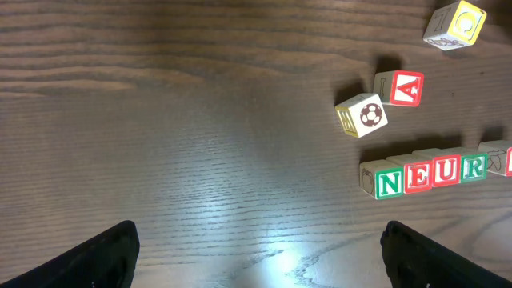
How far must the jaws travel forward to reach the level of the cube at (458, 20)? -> Around 7in forward.
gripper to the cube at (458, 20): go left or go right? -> right
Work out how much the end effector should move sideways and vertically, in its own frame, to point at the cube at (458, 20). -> Go 7in right and 3in up.
